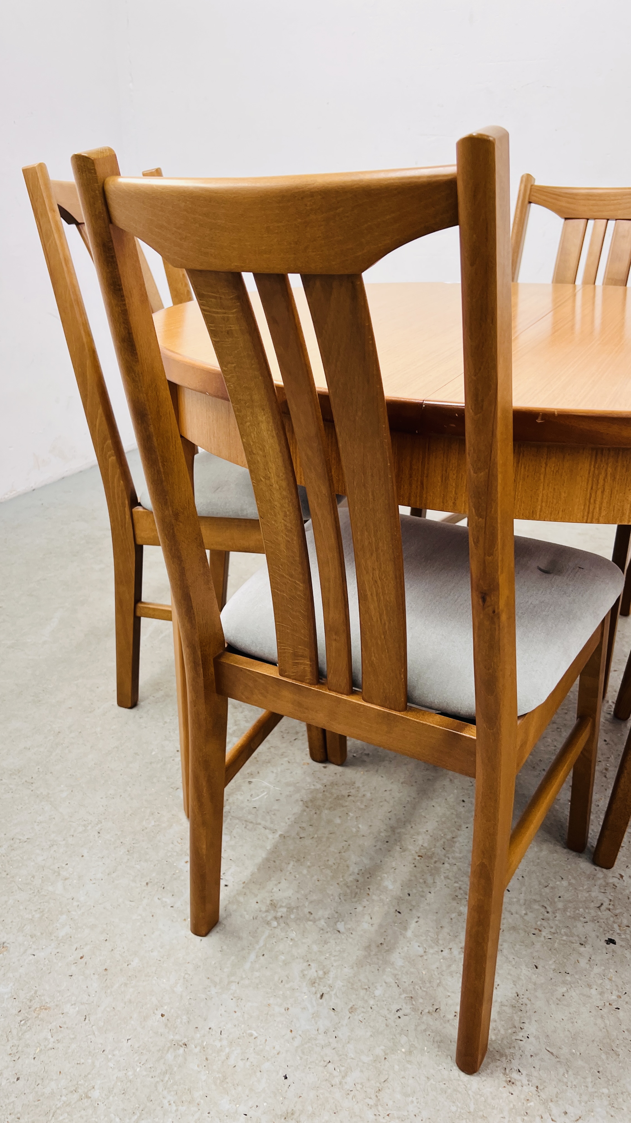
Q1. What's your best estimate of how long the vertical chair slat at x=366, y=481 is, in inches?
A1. 17.6 inches

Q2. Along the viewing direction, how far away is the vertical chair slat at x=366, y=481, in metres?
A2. 1.038 metres

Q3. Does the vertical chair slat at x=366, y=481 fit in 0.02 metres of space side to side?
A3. No

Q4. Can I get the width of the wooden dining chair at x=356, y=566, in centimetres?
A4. 41.0 centimetres

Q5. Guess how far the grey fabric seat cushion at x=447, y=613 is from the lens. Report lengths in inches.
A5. 50.6 inches

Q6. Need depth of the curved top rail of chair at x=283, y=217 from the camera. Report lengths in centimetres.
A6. 92.3 centimetres

